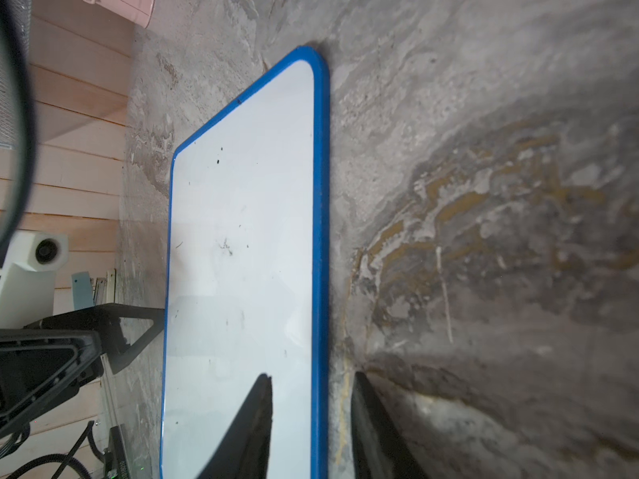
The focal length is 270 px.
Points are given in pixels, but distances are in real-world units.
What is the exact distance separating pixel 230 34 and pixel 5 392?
26.3 cm

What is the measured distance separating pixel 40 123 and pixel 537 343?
2.234ft

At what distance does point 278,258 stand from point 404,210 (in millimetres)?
66

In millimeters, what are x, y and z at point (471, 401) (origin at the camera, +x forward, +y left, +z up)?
(77, -43, -43)

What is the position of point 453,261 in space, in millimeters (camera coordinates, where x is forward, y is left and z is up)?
(81, -40, -6)

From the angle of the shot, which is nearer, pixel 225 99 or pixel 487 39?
pixel 487 39

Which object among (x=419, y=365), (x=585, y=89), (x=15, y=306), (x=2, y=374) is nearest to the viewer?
(x=585, y=89)

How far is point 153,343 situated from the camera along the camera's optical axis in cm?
30.5

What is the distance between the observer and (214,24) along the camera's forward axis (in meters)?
0.21

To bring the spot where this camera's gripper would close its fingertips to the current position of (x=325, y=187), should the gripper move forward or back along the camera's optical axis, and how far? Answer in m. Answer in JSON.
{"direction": "forward", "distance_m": 0.020}

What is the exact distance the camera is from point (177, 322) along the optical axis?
232mm

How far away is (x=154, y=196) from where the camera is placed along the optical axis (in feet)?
1.07

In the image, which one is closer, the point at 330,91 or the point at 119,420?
the point at 330,91

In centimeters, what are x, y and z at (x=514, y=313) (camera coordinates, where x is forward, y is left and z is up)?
(7.1, -5.0, -1.8)

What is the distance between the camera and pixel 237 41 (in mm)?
184

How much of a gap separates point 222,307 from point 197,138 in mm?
133

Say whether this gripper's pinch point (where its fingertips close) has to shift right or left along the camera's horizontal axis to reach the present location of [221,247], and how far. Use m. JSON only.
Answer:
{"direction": "left", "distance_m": 0.064}

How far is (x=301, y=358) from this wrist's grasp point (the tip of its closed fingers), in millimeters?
26

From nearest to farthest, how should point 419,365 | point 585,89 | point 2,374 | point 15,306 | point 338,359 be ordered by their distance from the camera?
point 585,89
point 419,365
point 338,359
point 2,374
point 15,306

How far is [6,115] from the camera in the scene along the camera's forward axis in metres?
0.37

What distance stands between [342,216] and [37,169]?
2.024ft

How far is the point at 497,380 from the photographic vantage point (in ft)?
0.24

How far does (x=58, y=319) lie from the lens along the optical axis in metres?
0.22

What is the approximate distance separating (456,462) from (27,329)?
0.26 meters

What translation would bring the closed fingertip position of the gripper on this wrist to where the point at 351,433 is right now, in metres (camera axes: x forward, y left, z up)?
(0.007, -0.014, -0.019)

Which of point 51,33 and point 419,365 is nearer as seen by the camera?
point 419,365

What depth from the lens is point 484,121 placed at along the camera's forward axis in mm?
76
